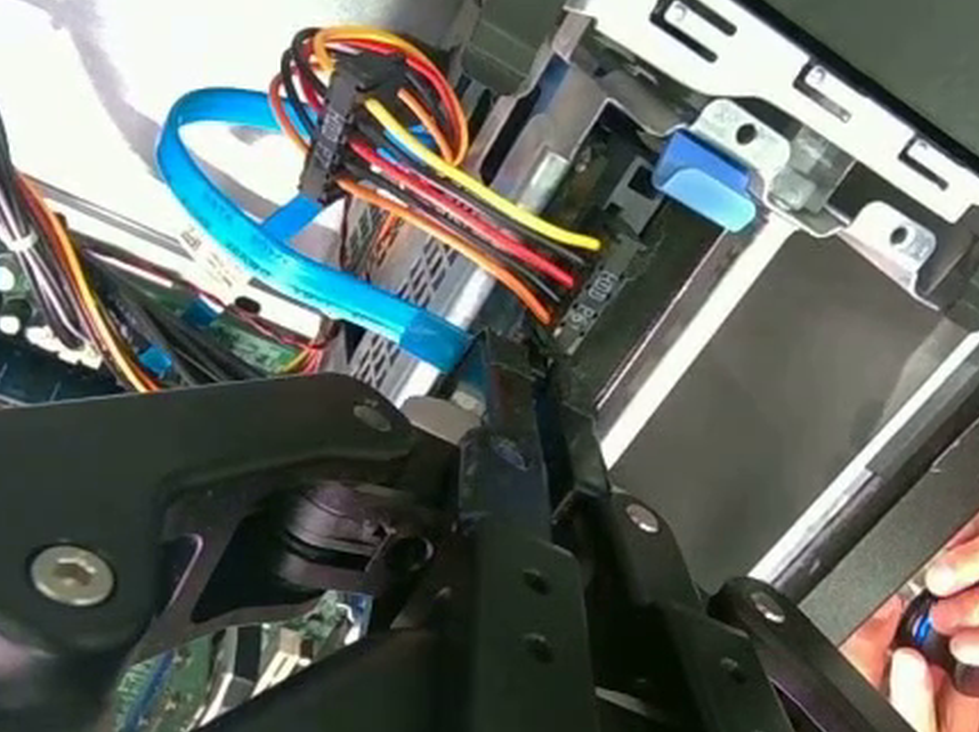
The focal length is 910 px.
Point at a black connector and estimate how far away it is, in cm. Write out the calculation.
Pixel: (363, 78)
Endpoints: (300, 189), (382, 55)
Size in pixels = √((382 - 300)² + (189 - 55)²) = 157 px
True size ≈ 2.5 cm
Depth = focal length × true size / size in pixels = 910 × 2.5 / 157 = 14.5 cm
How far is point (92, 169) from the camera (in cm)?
28.6
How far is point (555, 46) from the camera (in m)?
0.172
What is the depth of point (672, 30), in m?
0.123
